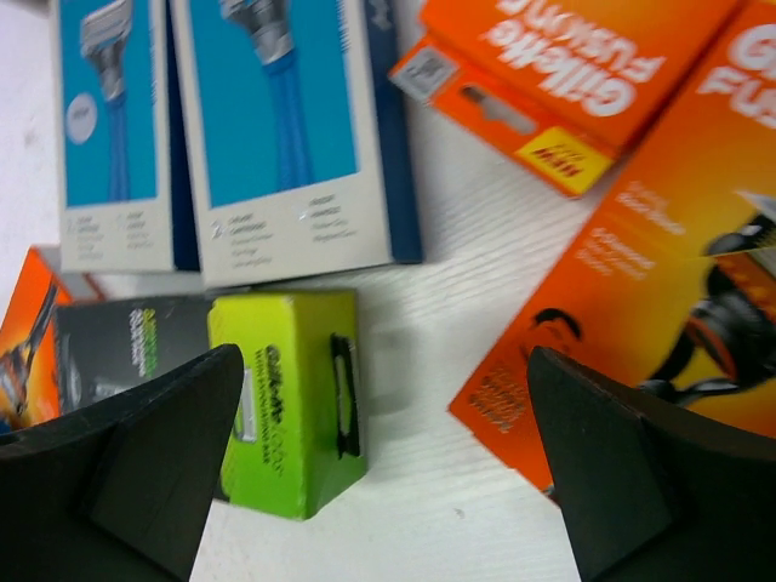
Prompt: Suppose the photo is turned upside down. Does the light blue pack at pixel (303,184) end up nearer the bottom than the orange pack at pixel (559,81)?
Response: No

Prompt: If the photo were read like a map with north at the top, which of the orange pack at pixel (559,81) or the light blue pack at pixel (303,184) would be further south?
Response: The light blue pack

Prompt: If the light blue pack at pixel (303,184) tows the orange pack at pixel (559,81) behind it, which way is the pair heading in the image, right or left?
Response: Left

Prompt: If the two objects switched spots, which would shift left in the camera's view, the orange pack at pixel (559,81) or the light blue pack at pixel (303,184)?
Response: The orange pack

